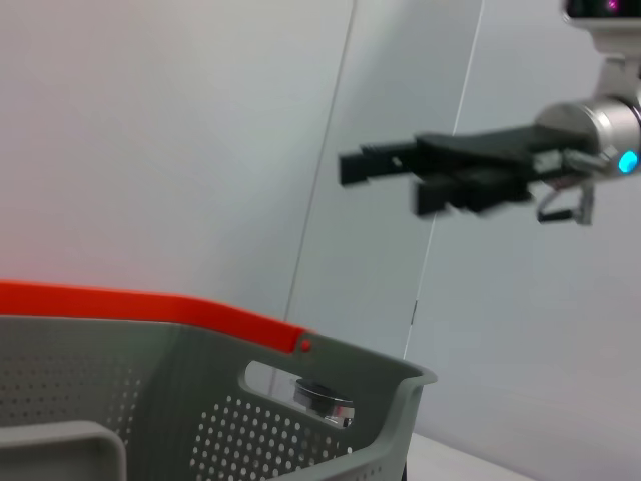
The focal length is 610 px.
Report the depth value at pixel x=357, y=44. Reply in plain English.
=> Pixel x=357, y=44 sits 72.8 cm from the camera.
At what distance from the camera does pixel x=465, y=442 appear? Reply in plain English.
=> From where the picture was taken, pixel x=465, y=442 is about 94.2 cm away.
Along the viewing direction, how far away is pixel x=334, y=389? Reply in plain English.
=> Measured from the camera, pixel x=334, y=389 is 46.2 cm away.
